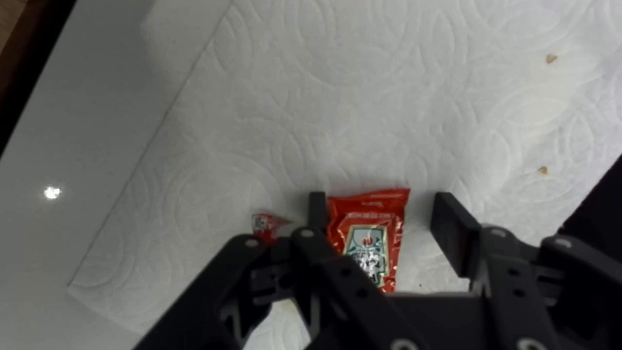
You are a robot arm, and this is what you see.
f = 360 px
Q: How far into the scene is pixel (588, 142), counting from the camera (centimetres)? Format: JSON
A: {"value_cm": 16.1}
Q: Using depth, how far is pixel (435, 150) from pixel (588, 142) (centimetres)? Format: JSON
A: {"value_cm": 6.8}
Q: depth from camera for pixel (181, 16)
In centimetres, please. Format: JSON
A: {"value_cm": 15.3}
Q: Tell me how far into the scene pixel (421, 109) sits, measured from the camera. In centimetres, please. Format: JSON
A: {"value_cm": 16.0}
